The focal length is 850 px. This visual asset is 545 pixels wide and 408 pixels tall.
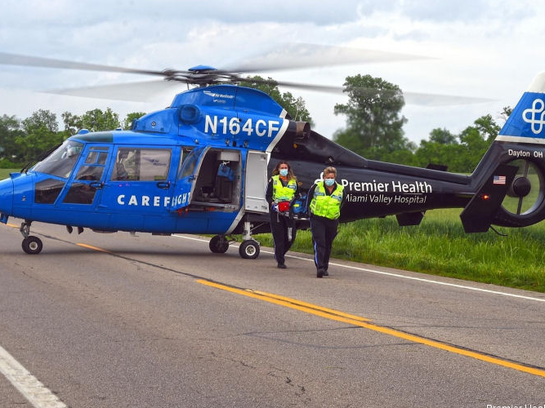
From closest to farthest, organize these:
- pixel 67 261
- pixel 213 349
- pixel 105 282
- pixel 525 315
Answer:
1. pixel 213 349
2. pixel 525 315
3. pixel 105 282
4. pixel 67 261

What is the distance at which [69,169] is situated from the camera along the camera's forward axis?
1558 centimetres

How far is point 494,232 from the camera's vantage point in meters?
17.6

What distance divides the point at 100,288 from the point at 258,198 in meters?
5.49

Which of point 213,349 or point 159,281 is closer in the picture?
point 213,349

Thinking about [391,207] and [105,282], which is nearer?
[105,282]

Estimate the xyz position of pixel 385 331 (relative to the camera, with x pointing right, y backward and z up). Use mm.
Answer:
(1119, -8476, -1270)

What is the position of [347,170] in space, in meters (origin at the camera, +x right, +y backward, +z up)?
(1.44, -16.29, 0.63)

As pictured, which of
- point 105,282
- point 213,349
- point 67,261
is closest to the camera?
point 213,349

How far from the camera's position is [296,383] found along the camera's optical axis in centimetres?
634

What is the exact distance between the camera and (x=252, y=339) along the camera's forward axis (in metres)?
7.97

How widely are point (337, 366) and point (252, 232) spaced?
31.6ft

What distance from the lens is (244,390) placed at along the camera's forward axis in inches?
240

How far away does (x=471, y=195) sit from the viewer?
55.6 ft

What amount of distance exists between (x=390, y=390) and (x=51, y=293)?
5.77 meters

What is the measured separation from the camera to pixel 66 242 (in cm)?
1815

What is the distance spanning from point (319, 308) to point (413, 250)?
6.60 m

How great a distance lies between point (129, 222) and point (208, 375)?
31.1ft

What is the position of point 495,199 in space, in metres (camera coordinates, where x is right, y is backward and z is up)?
(4.43, -17.03, 0.09)

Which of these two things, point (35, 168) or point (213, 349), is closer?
point (213, 349)

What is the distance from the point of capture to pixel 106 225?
15.7 m

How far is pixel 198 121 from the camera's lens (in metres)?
15.9

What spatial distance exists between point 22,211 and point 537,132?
1025 centimetres
